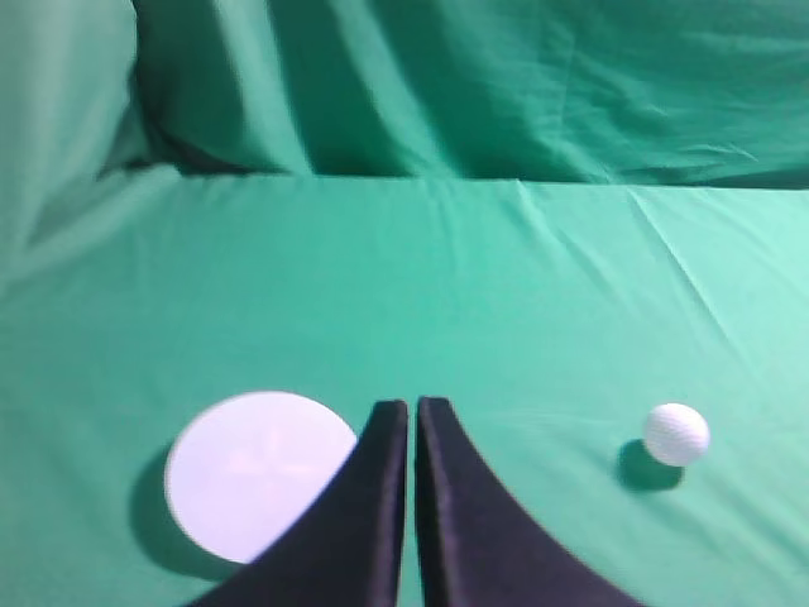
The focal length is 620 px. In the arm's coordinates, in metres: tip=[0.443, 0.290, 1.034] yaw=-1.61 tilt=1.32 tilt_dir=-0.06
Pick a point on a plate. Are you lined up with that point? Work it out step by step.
Plate: pixel (254, 471)
Going straight down, the gripper lands: below the picture
Error right in the picture ≈ -0.078 m
Error up in the picture ≈ 0.164 m
Picture right, in the arm's axes = (cos(yaw), sin(yaw)) = (cos(-1.61), sin(-1.61)) = (-0.039, -0.999)
Picture up, in the arm's axes = (-sin(yaw), cos(yaw)) = (0.999, -0.039)
Move = error right × picture right + error up × picture up = -0.078 × (-0.039, -0.999) + 0.164 × (0.999, -0.039) = (0.167, 0.072) m
Goal = tip + move = (0.443, 0.290) + (0.167, 0.072) = (0.610, 0.362) m
Length of the move = √(0.167² + 0.072²) = 0.182 m
Lined up (within 0.02 m)? 0.182 ≥ 0.02, so no
